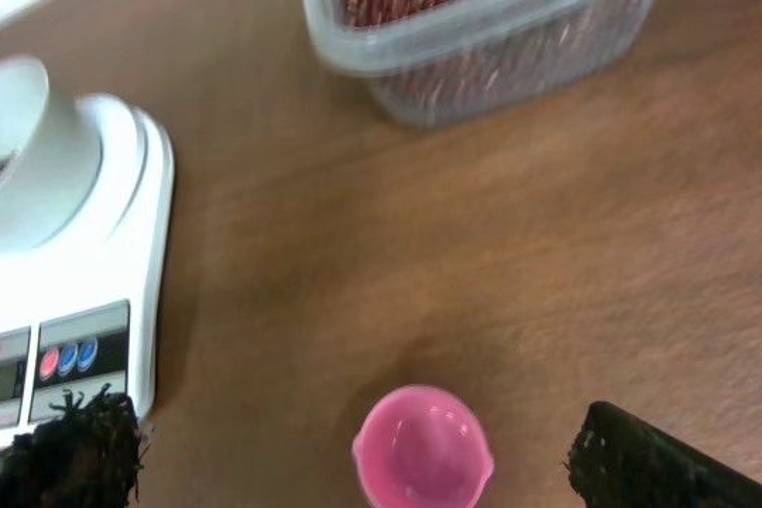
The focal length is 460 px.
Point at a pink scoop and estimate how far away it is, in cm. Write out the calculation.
Position in the image: (421, 450)
Opposite edges: (353, 446), (487, 446)
Size in pixels = 487 - 353 = 134 px
True size ≈ 4.7 cm
Depth = focal length × true size / size in pixels = 460 × 4.7 / 134 = 16.1 cm
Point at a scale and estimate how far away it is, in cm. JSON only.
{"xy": [51, 333], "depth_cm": 25.5}
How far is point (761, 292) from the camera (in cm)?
16.0
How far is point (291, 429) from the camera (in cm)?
20.2
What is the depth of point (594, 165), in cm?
20.2
